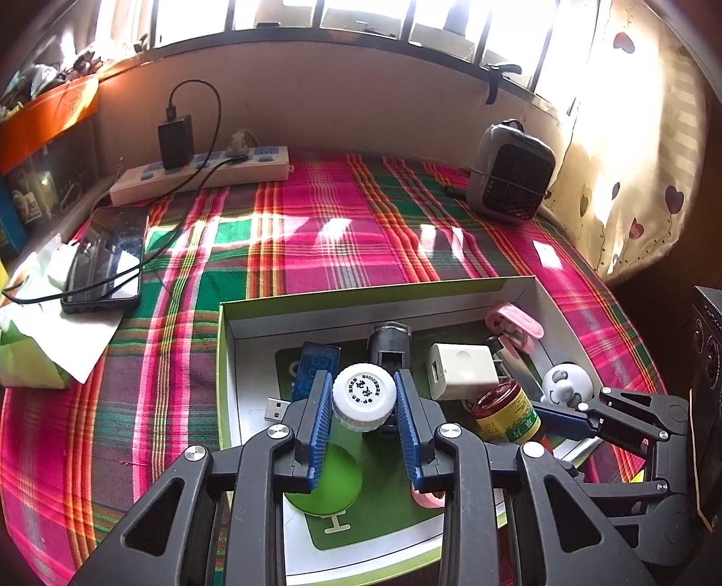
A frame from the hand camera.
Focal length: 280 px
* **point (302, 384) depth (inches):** 5.5
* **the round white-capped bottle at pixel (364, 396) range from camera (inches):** 4.3
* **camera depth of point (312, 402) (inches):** 3.8
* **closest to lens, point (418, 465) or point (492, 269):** point (418, 465)
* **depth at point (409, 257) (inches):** 9.9
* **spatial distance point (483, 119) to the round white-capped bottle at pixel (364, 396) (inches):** 21.2
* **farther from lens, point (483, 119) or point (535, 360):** point (483, 119)
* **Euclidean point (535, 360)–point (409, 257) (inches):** 5.7
